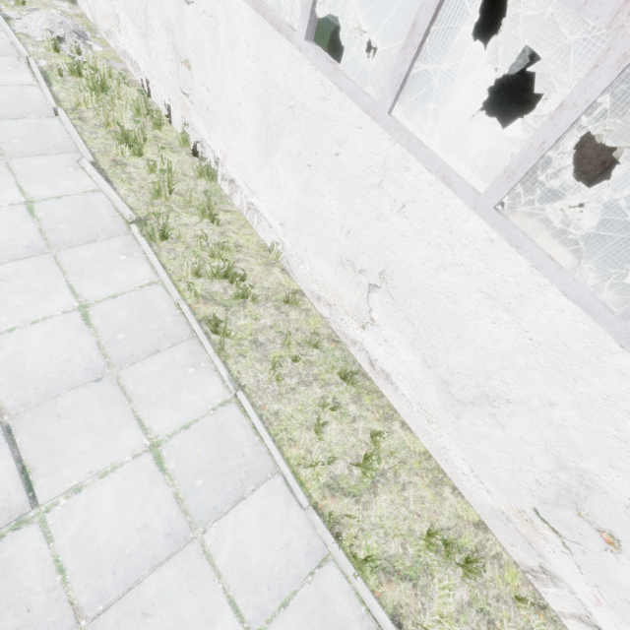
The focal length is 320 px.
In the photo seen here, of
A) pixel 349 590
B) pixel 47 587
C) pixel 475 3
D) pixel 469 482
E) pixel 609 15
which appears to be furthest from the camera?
pixel 475 3

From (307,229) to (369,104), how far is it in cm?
175

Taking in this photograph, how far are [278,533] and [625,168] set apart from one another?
9.02 metres

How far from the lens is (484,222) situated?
2.60m

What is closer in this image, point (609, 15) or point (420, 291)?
point (609, 15)

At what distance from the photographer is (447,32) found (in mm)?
8211

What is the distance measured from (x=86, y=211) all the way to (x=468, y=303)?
17.7ft

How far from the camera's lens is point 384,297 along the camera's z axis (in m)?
3.81

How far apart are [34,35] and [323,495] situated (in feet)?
33.9

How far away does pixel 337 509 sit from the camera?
3613 mm

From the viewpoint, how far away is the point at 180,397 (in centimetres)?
375

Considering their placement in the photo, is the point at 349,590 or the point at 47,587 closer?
the point at 47,587

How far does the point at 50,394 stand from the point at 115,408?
26.2 inches

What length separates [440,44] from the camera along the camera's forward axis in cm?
840

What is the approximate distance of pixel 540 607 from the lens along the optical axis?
3701mm

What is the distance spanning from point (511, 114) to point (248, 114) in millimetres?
14105

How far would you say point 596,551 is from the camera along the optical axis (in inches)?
119

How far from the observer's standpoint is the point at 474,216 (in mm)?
2637

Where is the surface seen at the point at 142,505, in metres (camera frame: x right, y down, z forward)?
(-1.71, 1.89, 3.12)

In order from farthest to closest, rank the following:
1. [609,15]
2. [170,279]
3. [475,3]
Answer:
[475,3], [170,279], [609,15]

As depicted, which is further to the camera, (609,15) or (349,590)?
(349,590)

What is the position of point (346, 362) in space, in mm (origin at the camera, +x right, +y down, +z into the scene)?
(420, 647, 4270)

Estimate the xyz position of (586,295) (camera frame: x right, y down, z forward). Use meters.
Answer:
(1.98, -0.14, 2.30)
